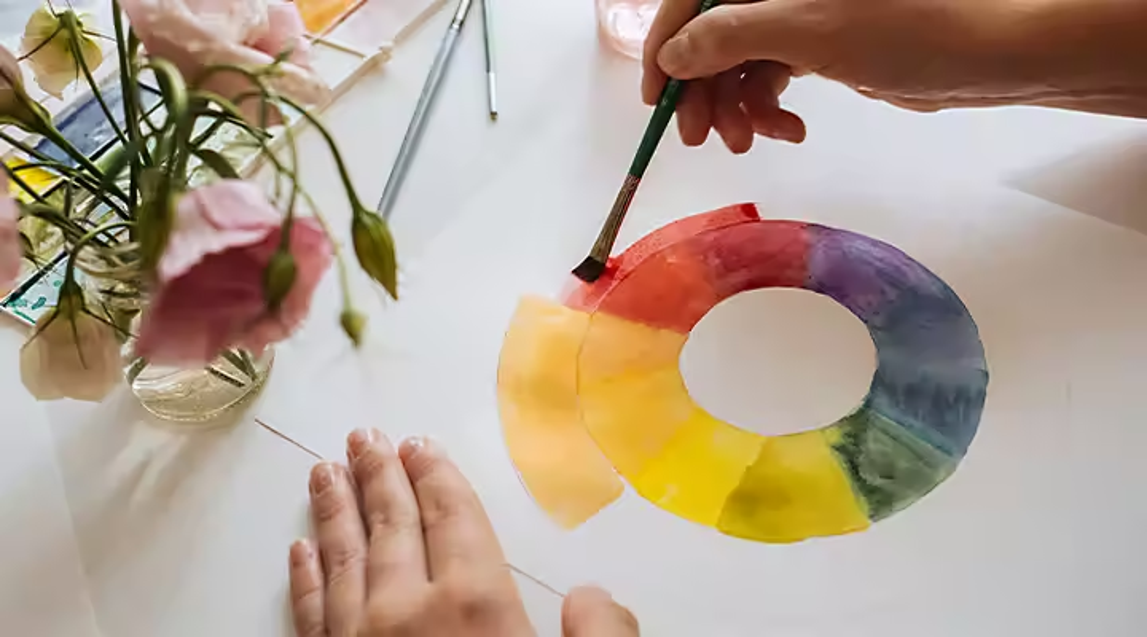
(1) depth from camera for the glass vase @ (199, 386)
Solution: around 69.3cm
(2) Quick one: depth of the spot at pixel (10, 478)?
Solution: around 68.4cm
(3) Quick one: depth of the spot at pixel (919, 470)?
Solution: around 65.7cm
